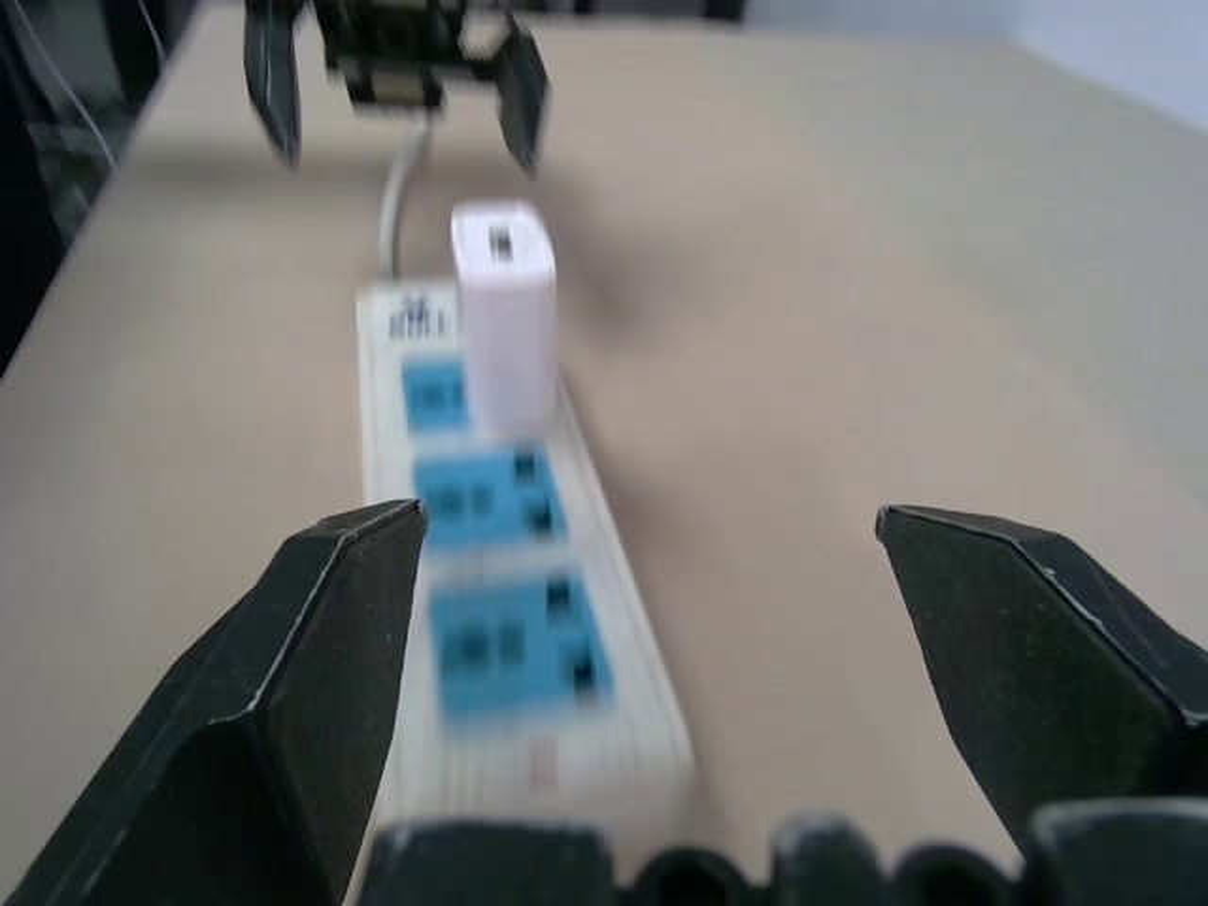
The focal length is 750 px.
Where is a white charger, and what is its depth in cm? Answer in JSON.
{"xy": [501, 240], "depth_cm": 19.3}
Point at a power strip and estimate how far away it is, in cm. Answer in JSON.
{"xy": [572, 731], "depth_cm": 15.5}
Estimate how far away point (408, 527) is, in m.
0.096
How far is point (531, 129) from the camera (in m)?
0.284
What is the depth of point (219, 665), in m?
0.061
